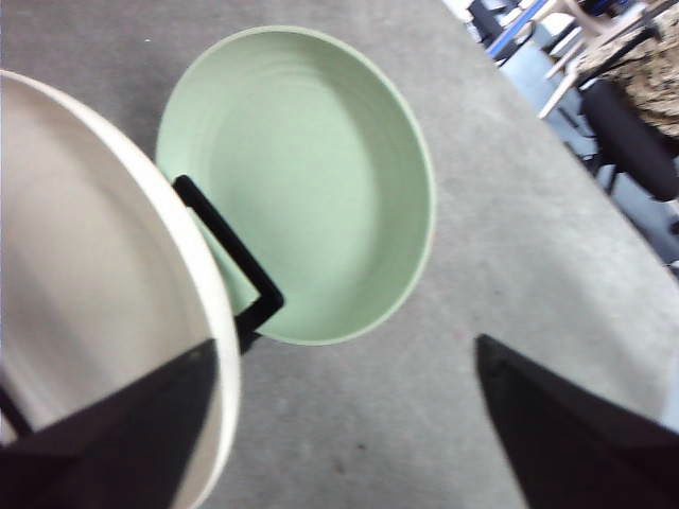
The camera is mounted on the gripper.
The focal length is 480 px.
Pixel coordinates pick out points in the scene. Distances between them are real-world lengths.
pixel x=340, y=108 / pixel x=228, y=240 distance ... 110 mm
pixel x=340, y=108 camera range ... 299 mm
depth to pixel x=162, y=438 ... 98 mm
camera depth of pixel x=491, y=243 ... 565 mm
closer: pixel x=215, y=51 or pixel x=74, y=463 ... pixel x=74, y=463
